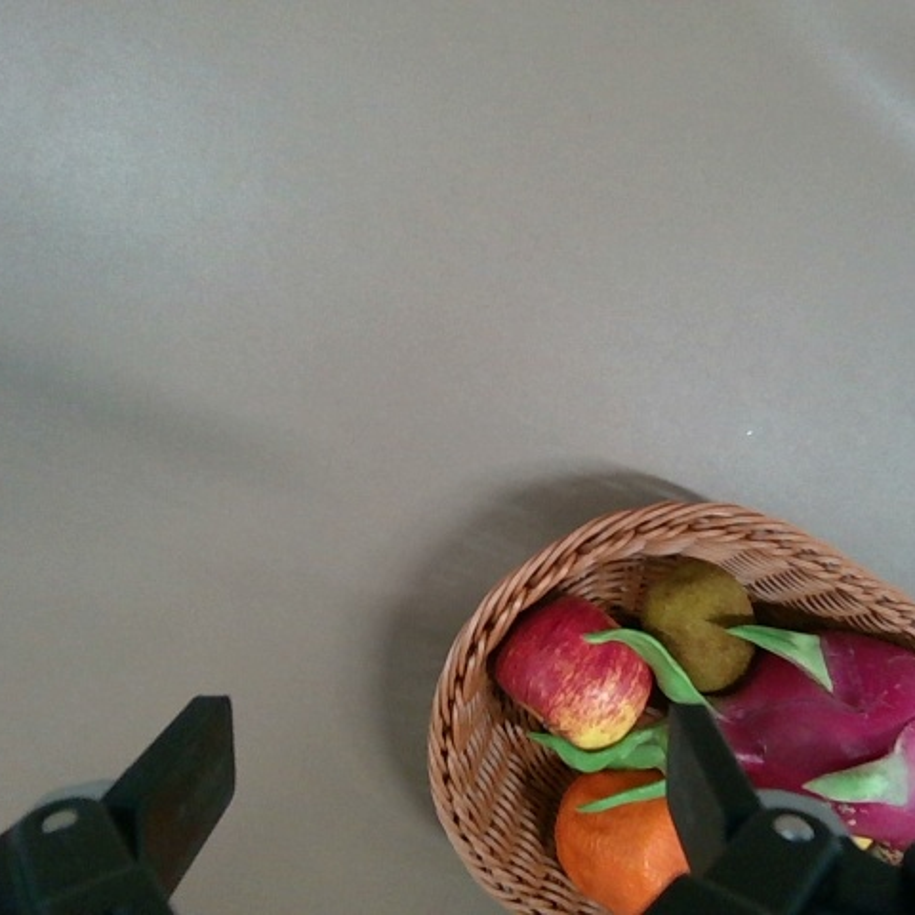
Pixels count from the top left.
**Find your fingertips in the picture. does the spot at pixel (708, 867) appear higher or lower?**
lower

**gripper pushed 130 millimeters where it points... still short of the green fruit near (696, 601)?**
yes

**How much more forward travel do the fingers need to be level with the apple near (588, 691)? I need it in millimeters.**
around 163 millimeters

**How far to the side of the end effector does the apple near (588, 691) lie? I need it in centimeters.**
right 5.0 centimeters

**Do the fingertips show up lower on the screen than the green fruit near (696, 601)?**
yes

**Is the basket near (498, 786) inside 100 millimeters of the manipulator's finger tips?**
no

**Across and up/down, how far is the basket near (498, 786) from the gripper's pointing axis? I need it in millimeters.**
right 10 millimeters, then down 126 millimeters

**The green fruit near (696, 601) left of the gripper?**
no

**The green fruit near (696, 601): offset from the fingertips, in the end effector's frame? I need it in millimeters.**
right 108 millimeters, then down 22 millimeters, then forward 197 millimeters

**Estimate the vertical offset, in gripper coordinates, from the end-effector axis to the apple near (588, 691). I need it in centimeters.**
down 5.3 centimeters

